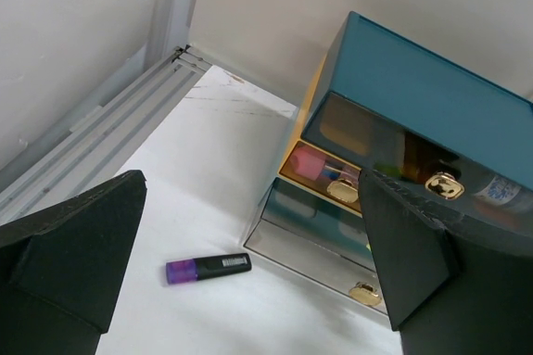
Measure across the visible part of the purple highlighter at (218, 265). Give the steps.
Actual size: about 10.5 cm
Opposite edges: (166, 274), (250, 261)
Size in the image = sqrt((250 - 166)^2 + (274 - 261)^2) = 85 px
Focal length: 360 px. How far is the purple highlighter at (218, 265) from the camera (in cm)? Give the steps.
Distance = focal length * actual size / size in the image = 360 * 10.5 / 85 = 44.5 cm
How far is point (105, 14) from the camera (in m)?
0.573
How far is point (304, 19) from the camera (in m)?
0.659
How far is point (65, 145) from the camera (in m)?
0.526
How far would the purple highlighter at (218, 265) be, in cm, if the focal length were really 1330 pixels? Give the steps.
Distance = focal length * actual size / size in the image = 1330 * 10.5 / 85 = 164.3 cm
